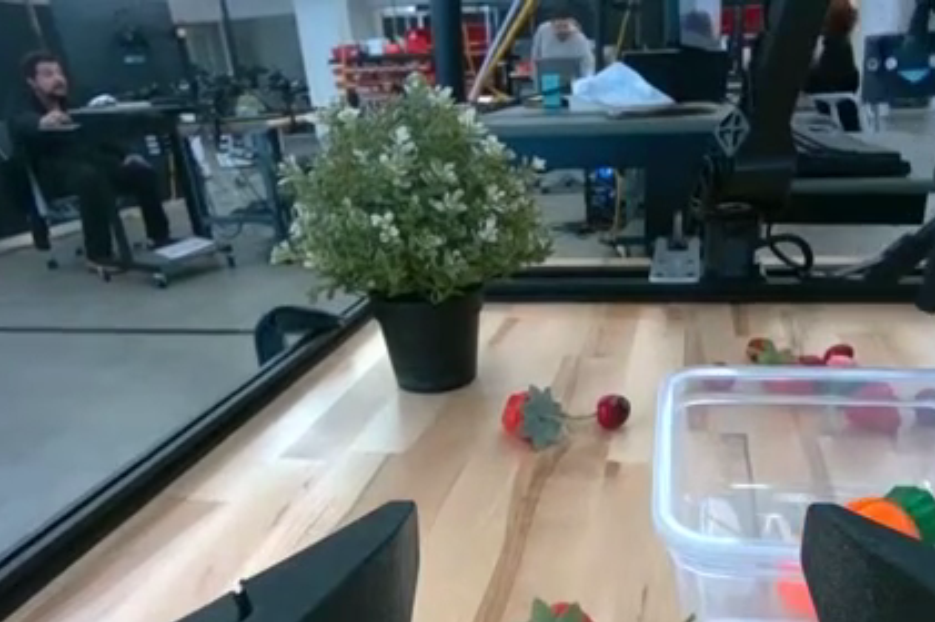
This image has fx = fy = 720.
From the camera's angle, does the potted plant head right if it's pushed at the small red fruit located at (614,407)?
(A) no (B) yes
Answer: B
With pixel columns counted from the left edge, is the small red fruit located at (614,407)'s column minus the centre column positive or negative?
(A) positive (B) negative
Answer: A
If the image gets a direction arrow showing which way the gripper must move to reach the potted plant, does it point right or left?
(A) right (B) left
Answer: B
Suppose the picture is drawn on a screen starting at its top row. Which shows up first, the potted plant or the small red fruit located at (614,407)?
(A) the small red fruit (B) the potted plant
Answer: B
